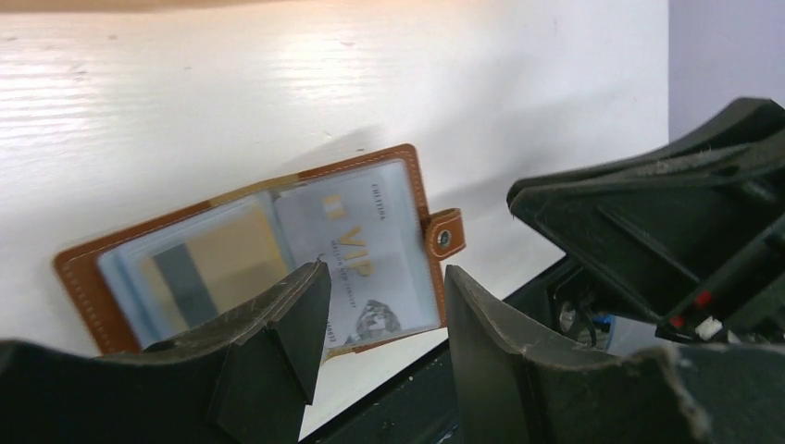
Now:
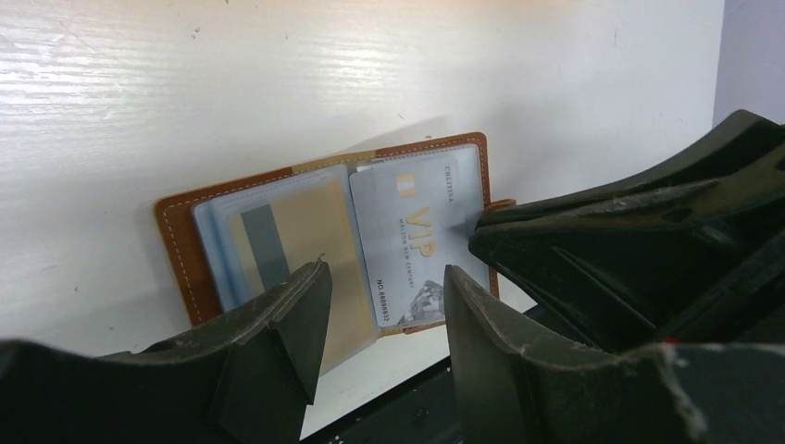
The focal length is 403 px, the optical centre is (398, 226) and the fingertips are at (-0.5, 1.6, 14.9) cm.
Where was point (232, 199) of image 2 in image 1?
[142, 242]
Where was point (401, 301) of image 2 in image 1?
[345, 321]
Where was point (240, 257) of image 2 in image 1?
[155, 297]
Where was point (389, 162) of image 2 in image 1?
[313, 185]
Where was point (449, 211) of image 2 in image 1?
[382, 229]
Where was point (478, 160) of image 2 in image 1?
[407, 174]
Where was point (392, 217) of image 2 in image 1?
[324, 240]
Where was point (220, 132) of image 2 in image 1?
[123, 175]
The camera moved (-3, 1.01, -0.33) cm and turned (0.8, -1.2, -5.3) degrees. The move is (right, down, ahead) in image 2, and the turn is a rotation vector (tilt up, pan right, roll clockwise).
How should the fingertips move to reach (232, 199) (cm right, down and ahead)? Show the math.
Same point in image 1: (142, 242)
Lens distortion: small
Without the rotation = (142, 242) rotated by (-0.8, 1.2, 5.3) degrees = (153, 224)
Shift in x = 153 - 232 = -79 px
Pixels from centre = 153 - 398 = -245 px
Depth = (focal length * move right - pixels from centre * move ahead) / shift = (403 * (-3) - (-245) * (-0.33)) / (-79) = (-1209 - 80.85) / (-79) = -1289.85 / (-79) = 16.3 cm
Right of the camera = (x - centre x) * depth / focal length = (232 - 398) * 16.3 / 403 = -6.7 cm
Down from the camera = (y - centre y) * depth / focal length = (199 - 226) * 16.3 / 403 = -1.1 cm
Offset = (right, down, depth) - fingertips = (-6.7, -1.1, 16.3) - (-0.5, 1.6, 14.9) = (-6.2, -2.7, 1.4) cm
Between the fingers? no
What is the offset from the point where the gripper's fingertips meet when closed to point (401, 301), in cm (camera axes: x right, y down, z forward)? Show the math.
Same point in image 1: (345, 321)
Lens distortion: small
Without the rotation = (345, 321) rotated by (-0.8, 1.2, 5.3) degrees = (345, 322)
Shift in x = 345 - 401 = -56 px
Pixels from centre = 345 - 398 = -53 px
Depth = (focal length * move right - pixels from centre * move ahead) / shift = (403 * (-3) - (-53) * (-0.33)) / (-56) = (-1209 - 17.49) / (-56) = -1226.49 / (-56) = 21.9 cm
Right of the camera = (x - centre x) * depth / focal length = (401 - 398) * 21.9 / 403 = 0.2 cm
Down from the camera = (y - centre y) * depth / focal length = (301 - 226) * 21.9 / 403 = 4.1 cm
Offset = (right, down, depth) - fingertips = (0.2, 4.1, 21.9) - (-0.5, 1.6, 14.9) = (0.7, 2.5, 7.0) cm
Between the fingers? no
